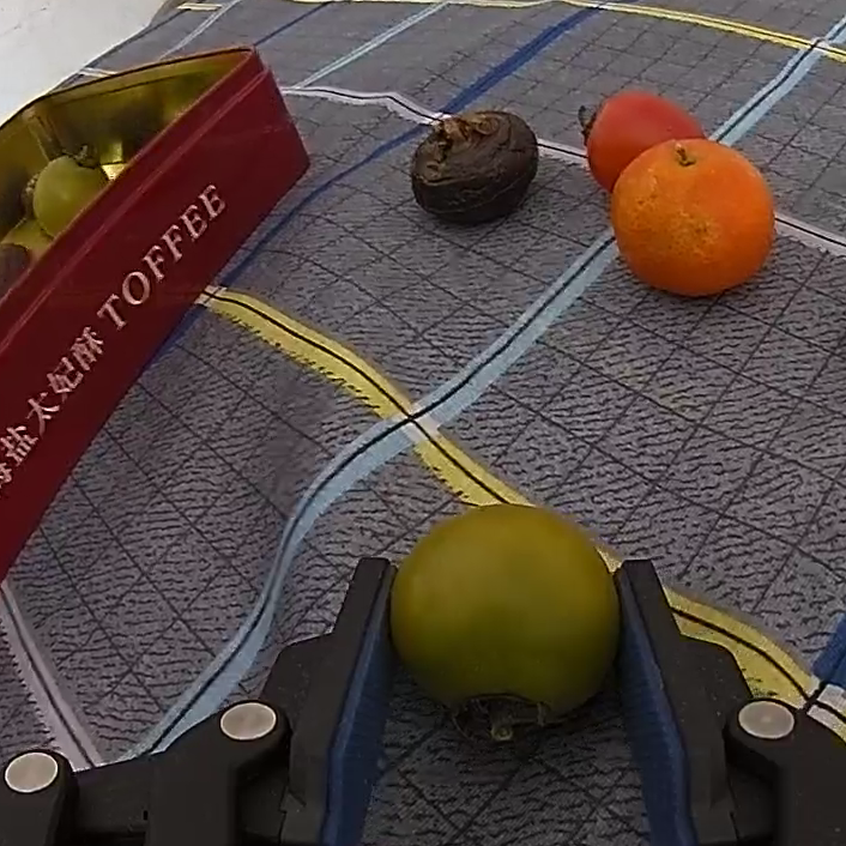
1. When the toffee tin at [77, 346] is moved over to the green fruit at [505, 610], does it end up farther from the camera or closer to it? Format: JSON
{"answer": "closer"}
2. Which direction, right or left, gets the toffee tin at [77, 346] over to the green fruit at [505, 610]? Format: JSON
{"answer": "right"}
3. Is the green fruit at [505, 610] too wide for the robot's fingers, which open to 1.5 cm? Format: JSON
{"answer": true}
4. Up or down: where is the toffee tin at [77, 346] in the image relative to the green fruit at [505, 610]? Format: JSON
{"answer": "up"}
